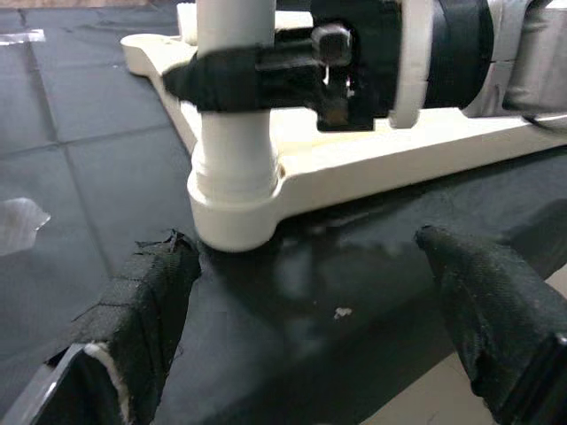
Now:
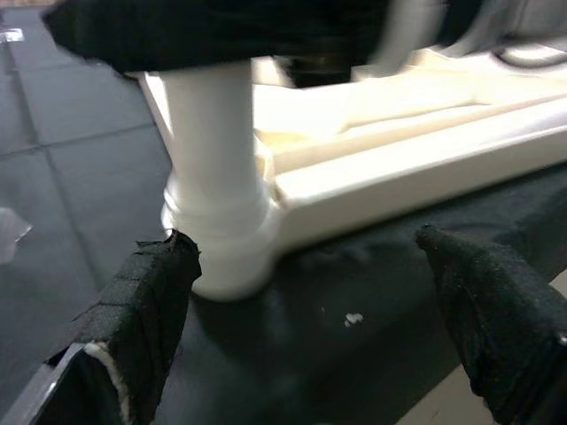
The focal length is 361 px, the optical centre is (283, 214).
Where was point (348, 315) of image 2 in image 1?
[339, 309]
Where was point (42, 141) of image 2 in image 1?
[61, 138]
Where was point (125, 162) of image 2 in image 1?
[138, 160]
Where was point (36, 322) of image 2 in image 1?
[54, 304]
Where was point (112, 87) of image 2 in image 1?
[127, 88]
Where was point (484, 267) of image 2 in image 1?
on the gripper
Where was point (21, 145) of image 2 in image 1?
[42, 141]
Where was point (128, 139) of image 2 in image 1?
[142, 139]
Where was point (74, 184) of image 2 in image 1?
[90, 179]
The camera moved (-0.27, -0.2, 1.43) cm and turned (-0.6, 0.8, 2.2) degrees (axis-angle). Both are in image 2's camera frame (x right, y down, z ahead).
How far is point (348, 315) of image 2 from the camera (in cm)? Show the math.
Match in image 1: (339, 309)
Lens distortion: small
Without the rotation = (339, 309) rotated by (0.6, -0.8, -2.2) degrees = (337, 303)
Disparity in y = 303 - 315 = -12 px
Pixels from centre = 303 - 214 = 89 px
Depth = (focal length * move down - pixels from centre * move ahead) / disparity = (361 * (-0.2) - 89 * 1.43) / (-12) = (-72.2 - 127.27) / (-12) = -199.47 / (-12) = 16.6 cm
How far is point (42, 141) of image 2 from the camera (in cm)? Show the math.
Match in image 1: (61, 138)
Lens distortion: small
Without the rotation = (61, 138) rotated by (0.6, -0.8, -2.2) degrees = (51, 142)
Disparity in x = 51 - 42 = 9 px, too small to triangulate
Depth by eye ≈ 28.8 cm
